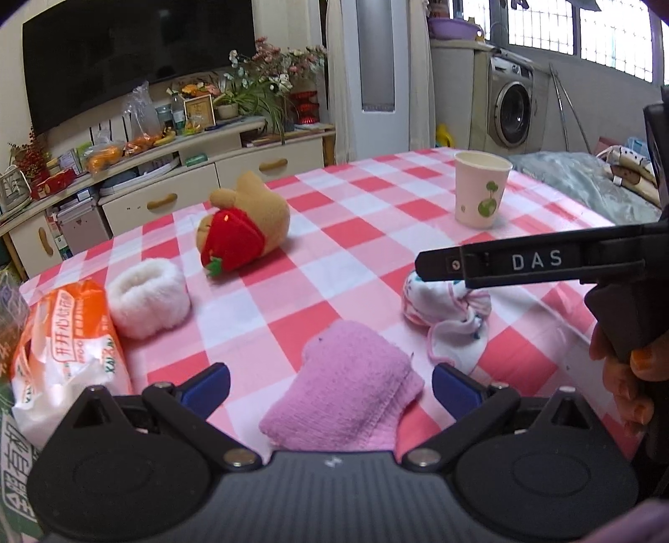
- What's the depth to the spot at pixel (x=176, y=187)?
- 46.1 in
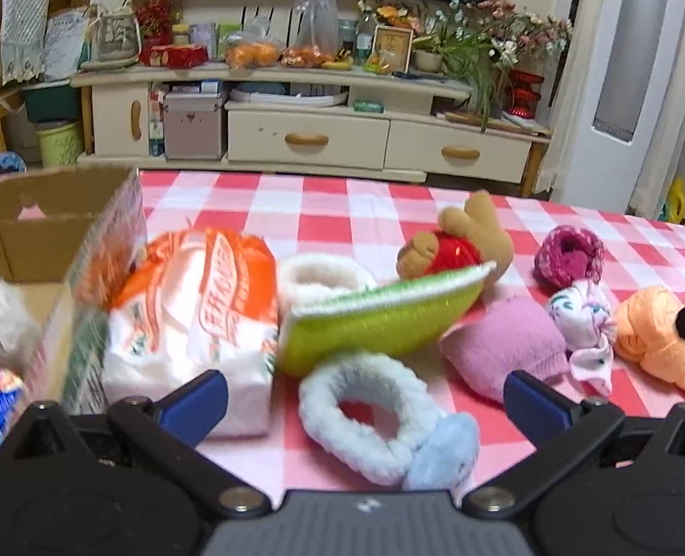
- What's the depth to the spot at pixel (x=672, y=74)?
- 40.8 in
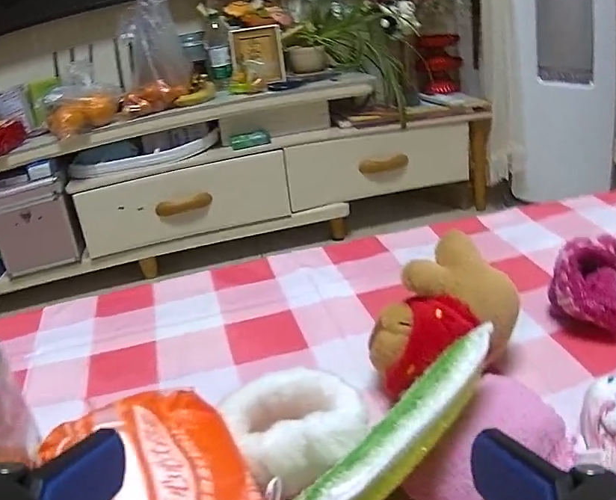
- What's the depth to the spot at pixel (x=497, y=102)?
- 58.1 in
